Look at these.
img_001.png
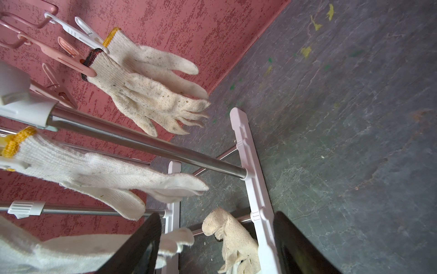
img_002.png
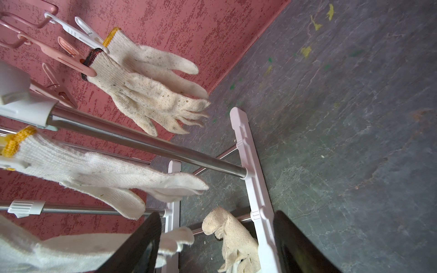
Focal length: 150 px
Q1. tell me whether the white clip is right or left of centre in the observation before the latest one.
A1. left

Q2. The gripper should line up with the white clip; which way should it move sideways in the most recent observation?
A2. left

